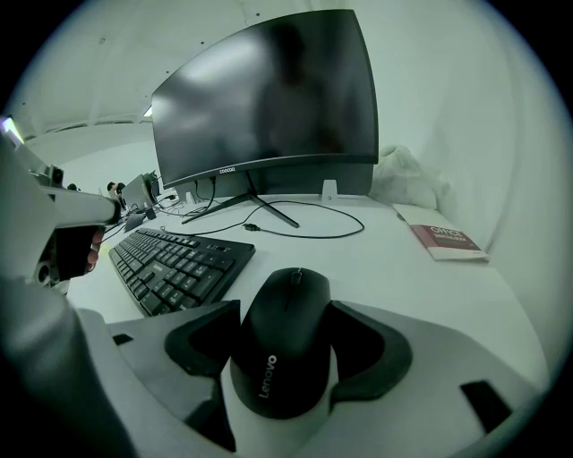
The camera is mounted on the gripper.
Input: How far is the point at <311, 129> from where the picture was taken? (Unit: centimeters) Number only.
Output: 20.4
Input: Find the depth of the point at <186, 150>. (Unit: centimeters) Number only.
Output: 28.1
Input: Depth-wise, how much farther is the point at <209, 184> than the point at <275, 310>? (Unit: centimeters) Number only.
Output: 35.5
Input: what depth is the point at <251, 291> at
(Unit: centimeters) Number only.
Output: 13.1
Input: Camera distance of the point at <354, 237>? (Unit: centimeters) Number only.
Output: 19.8
Input: What's the depth to the point at <265, 262>? (Unit: centimeters) Number only.
Output: 16.9
